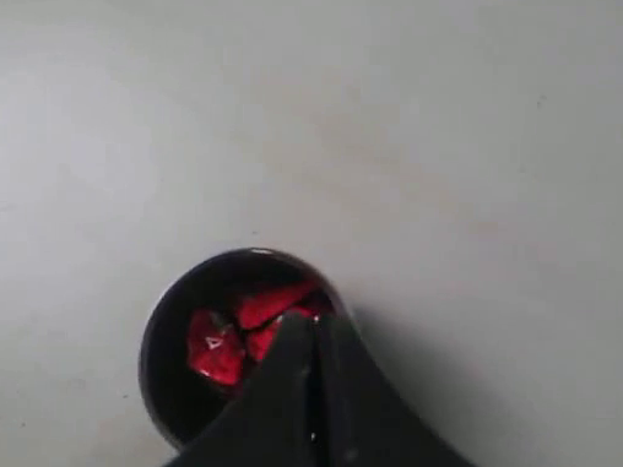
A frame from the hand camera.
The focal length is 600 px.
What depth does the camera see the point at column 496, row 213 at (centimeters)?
26.9 cm
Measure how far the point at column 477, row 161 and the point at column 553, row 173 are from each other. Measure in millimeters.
34 mm
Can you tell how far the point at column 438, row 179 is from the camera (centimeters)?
27.4 cm
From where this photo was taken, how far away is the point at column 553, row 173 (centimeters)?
27.1 cm
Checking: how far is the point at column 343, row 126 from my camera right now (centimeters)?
28.3 cm
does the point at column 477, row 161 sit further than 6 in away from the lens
yes
